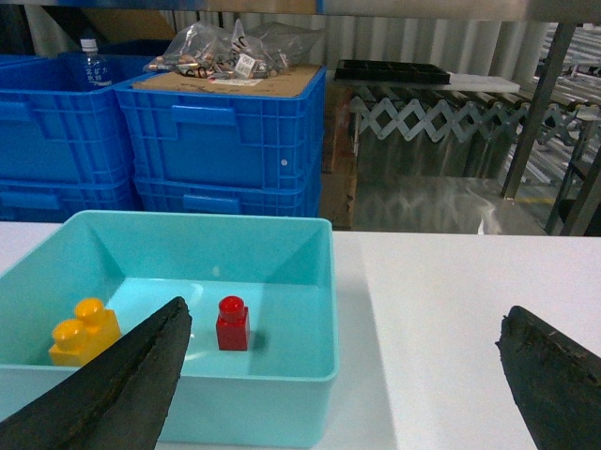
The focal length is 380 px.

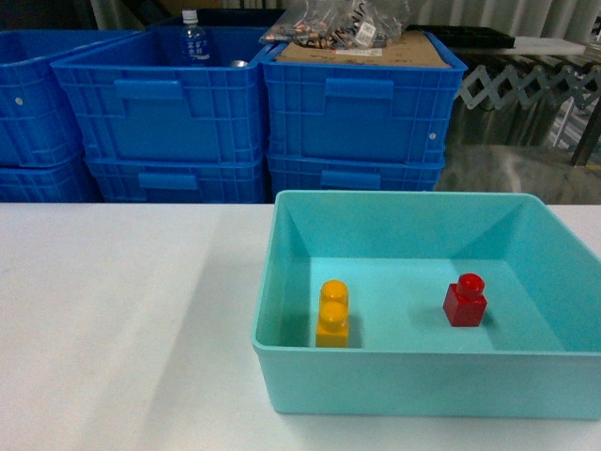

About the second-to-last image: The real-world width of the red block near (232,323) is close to 3 cm.
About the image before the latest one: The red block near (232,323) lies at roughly 39 cm from the camera.
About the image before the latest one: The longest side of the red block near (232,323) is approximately 6 cm.
